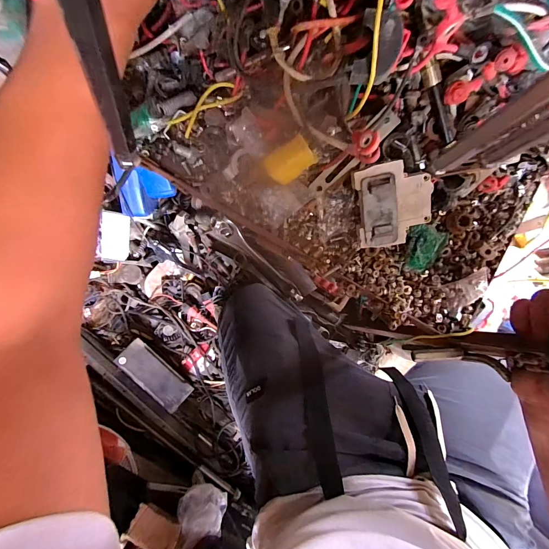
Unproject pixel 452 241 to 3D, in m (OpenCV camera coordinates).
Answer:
(0.187, -0.035, 0.337)

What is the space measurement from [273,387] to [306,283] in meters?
0.207

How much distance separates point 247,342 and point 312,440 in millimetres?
171

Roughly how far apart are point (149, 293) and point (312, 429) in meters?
0.472

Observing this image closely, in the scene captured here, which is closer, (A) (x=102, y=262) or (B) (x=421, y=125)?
(B) (x=421, y=125)

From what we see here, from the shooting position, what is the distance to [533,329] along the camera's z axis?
241 mm

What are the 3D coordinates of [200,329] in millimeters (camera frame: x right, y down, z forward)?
(-167, 123, 687)

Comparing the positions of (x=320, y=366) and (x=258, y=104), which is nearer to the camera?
(x=258, y=104)

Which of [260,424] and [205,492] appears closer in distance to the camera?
[260,424]

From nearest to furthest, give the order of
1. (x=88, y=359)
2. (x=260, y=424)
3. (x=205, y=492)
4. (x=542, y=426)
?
(x=542, y=426) < (x=260, y=424) < (x=205, y=492) < (x=88, y=359)

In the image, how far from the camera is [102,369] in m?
0.657

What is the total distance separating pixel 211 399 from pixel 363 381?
1.165 feet

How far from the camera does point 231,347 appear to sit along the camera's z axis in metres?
0.519

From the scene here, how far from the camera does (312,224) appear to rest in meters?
0.338

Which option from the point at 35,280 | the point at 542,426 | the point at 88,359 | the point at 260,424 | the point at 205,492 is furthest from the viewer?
the point at 88,359

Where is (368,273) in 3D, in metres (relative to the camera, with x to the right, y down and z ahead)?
(0.099, -0.001, 0.333)

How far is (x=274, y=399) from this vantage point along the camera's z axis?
0.448m

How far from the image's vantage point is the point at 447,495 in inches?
14.81

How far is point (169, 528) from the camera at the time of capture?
1.532ft

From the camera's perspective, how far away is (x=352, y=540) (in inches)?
10.73

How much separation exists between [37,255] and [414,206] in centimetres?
29.4

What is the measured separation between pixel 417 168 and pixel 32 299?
1.069ft

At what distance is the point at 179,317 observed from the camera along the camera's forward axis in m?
0.701
